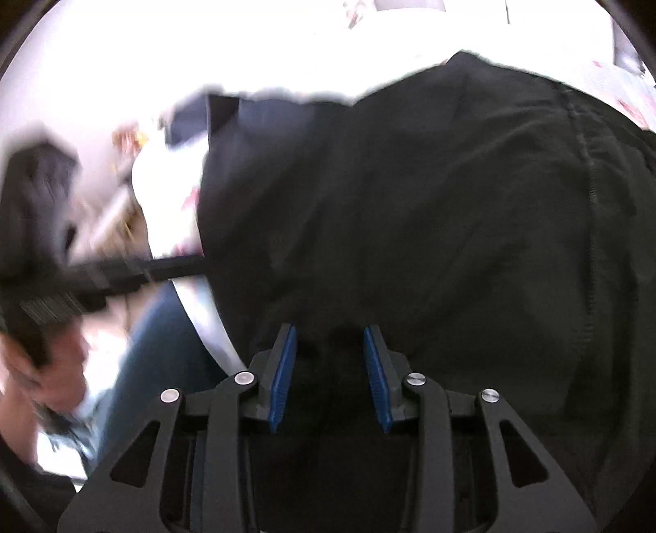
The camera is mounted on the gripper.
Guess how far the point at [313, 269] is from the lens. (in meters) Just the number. 0.157
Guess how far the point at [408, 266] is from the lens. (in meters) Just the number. 0.145
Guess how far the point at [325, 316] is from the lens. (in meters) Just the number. 0.148
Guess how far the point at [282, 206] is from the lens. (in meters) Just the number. 0.170
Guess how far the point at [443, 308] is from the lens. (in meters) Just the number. 0.135
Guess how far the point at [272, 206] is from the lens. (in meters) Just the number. 0.170
